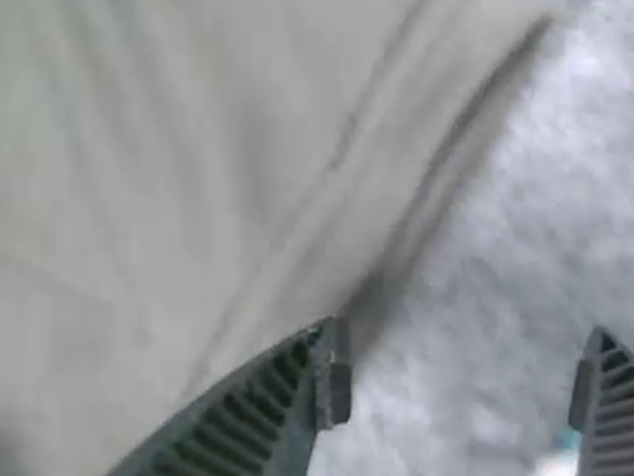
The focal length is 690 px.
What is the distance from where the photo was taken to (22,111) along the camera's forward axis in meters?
0.161

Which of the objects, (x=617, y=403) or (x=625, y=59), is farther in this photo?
(x=625, y=59)

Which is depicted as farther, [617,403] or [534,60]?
[534,60]

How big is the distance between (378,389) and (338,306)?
2.3 cm

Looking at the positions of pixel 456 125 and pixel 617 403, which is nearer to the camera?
pixel 617 403

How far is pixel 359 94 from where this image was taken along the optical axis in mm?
164

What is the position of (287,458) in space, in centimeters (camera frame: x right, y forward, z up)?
(-0.4, 10.2, -3.2)

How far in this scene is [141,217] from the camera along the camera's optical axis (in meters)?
0.164

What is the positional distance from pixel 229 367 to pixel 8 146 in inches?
2.73

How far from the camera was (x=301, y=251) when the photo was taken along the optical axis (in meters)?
0.166

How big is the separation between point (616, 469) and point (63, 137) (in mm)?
131

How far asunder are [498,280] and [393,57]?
0.060m

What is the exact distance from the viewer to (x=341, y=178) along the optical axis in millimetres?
165

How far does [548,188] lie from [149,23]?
4.00 inches

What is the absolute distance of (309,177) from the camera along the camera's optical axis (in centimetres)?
16.5

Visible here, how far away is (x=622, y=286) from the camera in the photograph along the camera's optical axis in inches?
6.70

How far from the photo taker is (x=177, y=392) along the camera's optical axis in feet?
0.550

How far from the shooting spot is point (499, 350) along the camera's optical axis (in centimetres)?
17.0

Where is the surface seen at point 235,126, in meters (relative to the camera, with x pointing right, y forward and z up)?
(-0.019, 0.163, 0.026)

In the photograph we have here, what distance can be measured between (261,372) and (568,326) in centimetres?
9.2

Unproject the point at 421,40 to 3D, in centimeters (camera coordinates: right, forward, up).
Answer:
(2.5, 16.4, 4.7)
